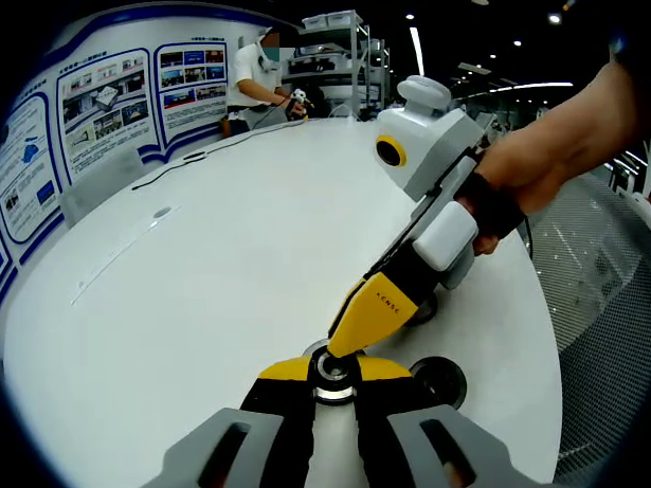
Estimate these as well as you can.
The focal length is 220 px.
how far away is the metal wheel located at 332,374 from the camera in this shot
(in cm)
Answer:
11.2 cm.
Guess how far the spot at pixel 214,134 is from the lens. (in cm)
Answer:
205.7 cm.
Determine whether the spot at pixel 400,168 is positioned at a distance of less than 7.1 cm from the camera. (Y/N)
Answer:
N.
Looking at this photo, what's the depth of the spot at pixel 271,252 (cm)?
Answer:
23.5 cm.
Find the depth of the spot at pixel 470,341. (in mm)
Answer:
136 mm.
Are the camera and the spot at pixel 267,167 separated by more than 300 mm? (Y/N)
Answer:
Y.
